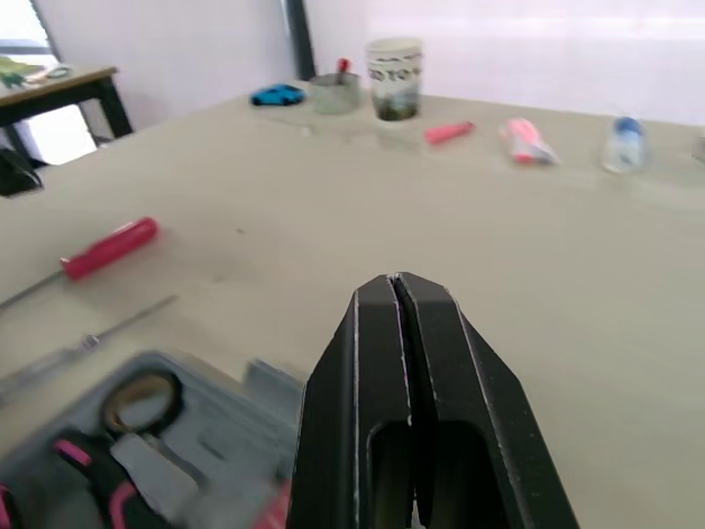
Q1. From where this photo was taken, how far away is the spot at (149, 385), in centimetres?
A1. 25.8 cm

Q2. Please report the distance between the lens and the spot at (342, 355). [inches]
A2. 2.7 in

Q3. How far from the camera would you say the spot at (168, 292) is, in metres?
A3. 0.362 m

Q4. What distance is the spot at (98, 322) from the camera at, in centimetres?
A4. 33.7 cm

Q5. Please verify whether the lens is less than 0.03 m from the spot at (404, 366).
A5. nope

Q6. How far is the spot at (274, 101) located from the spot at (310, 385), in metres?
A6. 0.786 m

